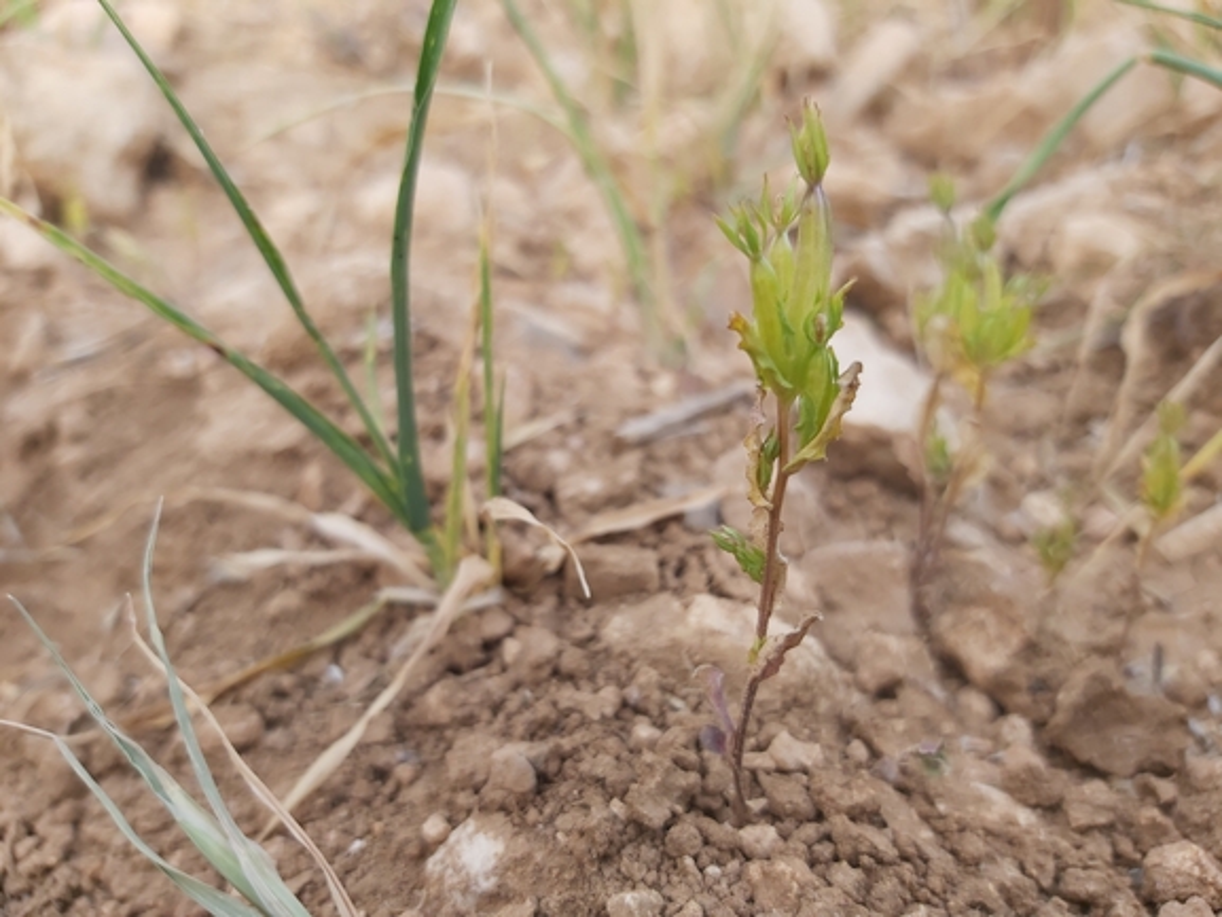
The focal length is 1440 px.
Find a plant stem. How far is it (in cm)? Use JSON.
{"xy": [765, 602], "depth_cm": 15.7}
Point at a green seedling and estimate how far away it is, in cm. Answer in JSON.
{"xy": [791, 403], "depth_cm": 14.4}
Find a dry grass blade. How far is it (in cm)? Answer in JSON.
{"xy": [253, 778], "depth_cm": 16.1}
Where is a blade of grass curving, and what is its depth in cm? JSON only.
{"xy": [403, 92], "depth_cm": 20.6}
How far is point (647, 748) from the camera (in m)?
0.18
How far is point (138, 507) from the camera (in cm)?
22.6
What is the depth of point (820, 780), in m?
0.17
